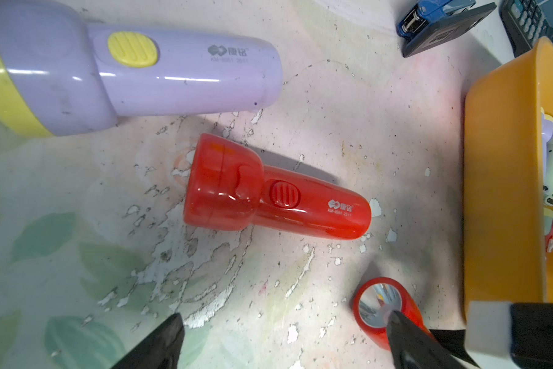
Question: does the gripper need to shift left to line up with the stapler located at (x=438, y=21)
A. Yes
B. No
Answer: B.

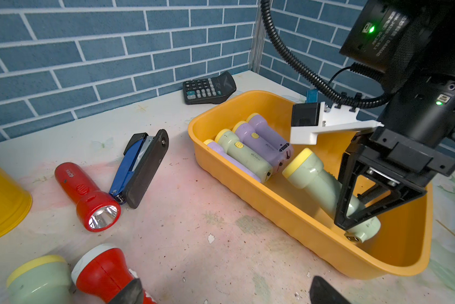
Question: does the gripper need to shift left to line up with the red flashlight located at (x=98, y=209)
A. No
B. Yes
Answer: B.

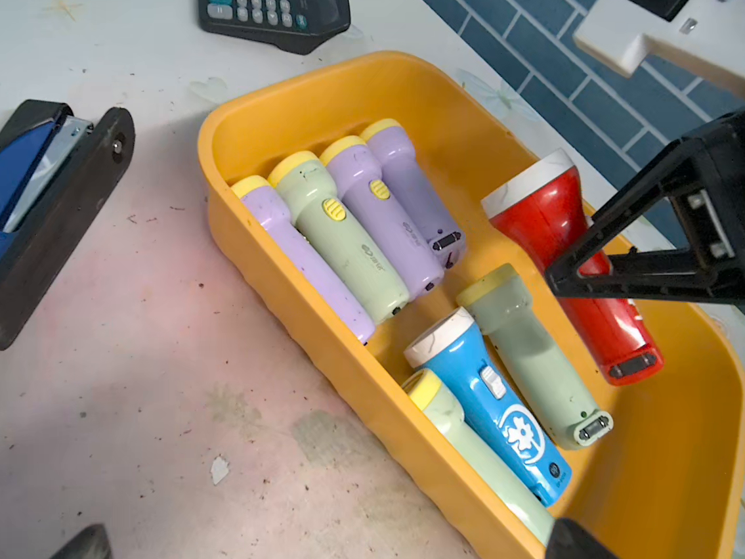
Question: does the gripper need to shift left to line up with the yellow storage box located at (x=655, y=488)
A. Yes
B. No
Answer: B.

